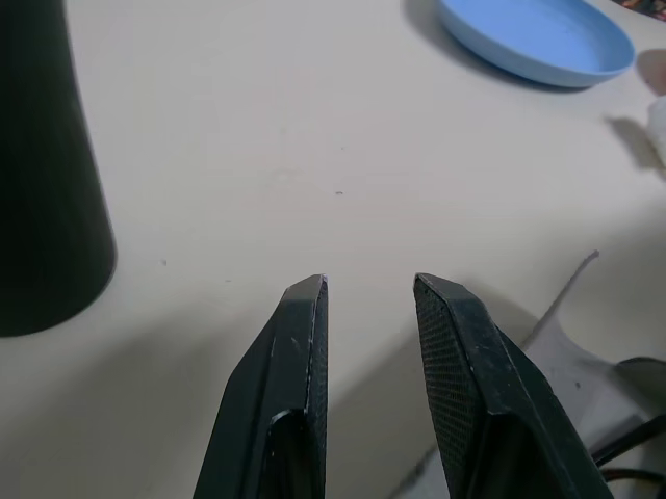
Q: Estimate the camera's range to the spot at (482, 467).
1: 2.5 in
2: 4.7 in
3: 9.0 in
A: 1
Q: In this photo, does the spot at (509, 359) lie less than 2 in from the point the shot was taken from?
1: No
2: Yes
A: 1
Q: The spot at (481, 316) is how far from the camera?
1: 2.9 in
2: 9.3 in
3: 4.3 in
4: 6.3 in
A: 1
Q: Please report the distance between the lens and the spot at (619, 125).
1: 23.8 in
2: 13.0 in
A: 2
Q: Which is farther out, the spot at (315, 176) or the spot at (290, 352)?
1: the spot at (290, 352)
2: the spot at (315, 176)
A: 2
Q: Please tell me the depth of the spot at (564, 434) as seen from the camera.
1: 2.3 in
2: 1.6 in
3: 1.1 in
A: 1
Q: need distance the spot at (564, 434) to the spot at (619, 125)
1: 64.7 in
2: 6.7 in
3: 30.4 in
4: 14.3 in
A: 4
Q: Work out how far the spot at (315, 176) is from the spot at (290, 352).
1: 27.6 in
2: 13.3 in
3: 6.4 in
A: 3
